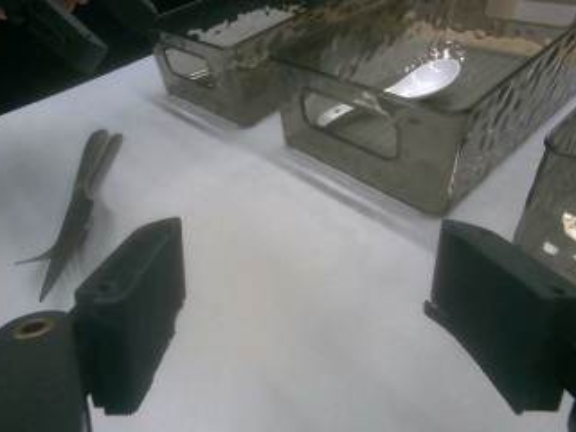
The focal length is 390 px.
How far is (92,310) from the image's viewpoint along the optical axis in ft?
0.208

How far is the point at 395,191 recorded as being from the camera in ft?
0.868

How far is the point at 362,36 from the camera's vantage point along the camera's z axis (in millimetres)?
346

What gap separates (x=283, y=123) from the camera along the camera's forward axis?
0.320 metres

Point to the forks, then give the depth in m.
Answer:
(76, 211), 0.296 m

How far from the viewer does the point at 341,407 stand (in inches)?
6.94

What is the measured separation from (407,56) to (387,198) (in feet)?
0.686

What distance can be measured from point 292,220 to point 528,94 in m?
0.170

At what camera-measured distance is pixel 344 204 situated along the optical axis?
10.77 inches

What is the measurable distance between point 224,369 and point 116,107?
0.349 meters

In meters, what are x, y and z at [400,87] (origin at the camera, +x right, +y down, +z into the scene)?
(0.100, -0.115, 0.352)

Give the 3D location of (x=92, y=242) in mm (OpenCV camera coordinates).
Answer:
(-140, 19, 275)

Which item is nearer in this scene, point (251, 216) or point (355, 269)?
point (355, 269)

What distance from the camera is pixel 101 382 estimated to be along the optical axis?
6.7 centimetres

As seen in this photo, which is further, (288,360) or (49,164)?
(49,164)

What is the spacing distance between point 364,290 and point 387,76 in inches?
10.18

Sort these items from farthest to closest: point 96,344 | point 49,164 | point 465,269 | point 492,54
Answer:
point 492,54, point 49,164, point 465,269, point 96,344

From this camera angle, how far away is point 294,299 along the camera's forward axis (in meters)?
0.221
